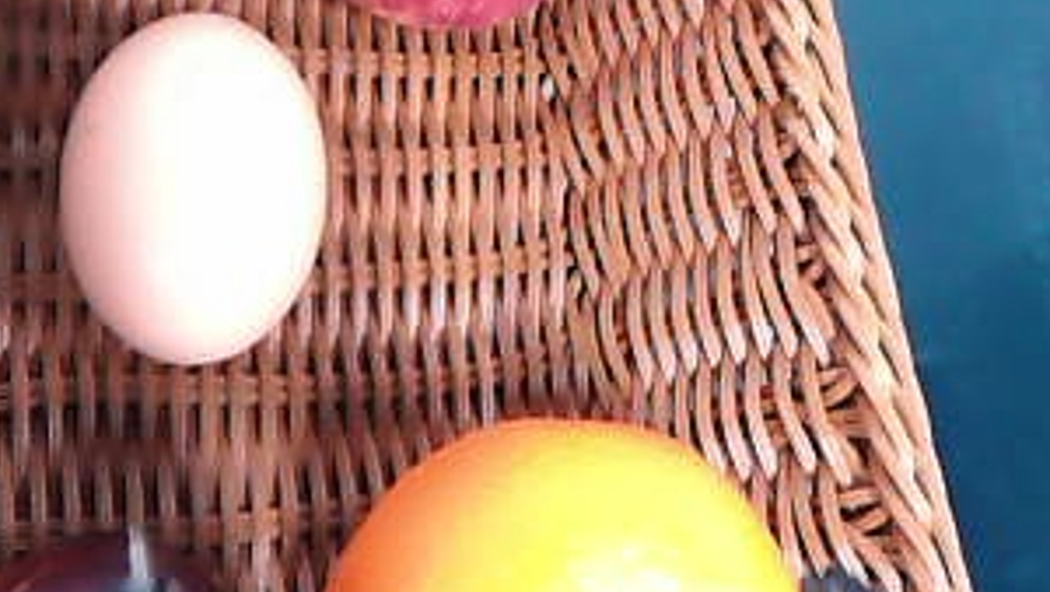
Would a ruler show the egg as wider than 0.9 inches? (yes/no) Yes.
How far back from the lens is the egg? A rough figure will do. 10 inches.
